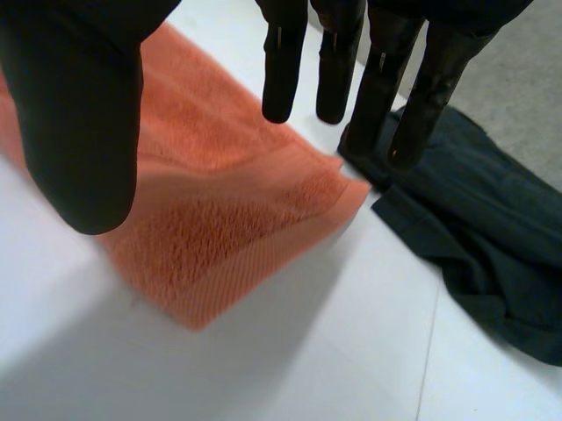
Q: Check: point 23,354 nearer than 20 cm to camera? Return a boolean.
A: True
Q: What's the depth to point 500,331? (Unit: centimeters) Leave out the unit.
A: 23.0
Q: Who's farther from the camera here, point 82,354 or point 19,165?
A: point 19,165
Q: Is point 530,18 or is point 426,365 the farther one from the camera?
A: point 530,18
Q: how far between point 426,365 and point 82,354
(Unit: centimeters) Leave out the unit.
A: 17.5
